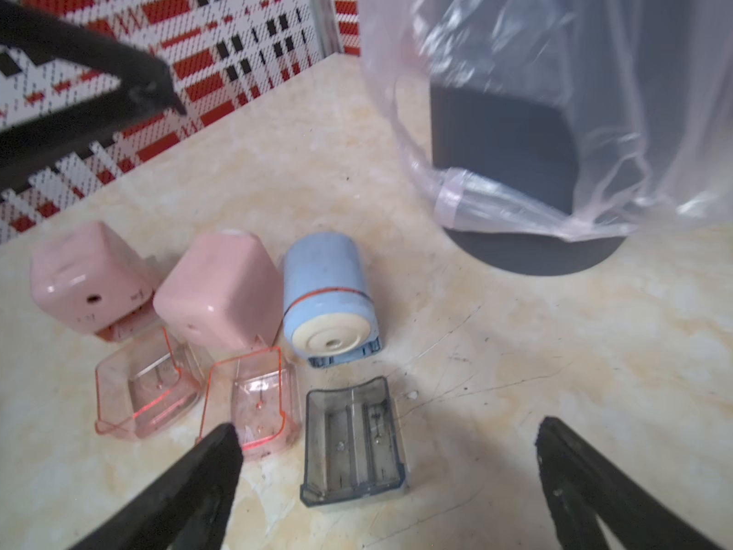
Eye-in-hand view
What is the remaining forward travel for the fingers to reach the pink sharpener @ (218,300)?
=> I'd say 10.6 cm.
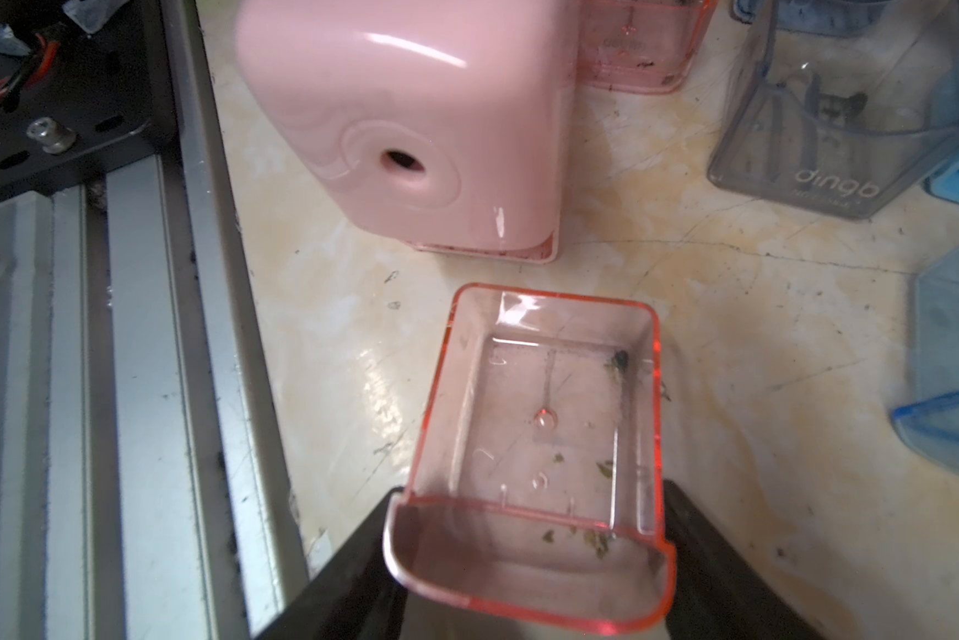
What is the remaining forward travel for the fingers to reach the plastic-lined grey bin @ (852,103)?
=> I'd say 9.9 cm.
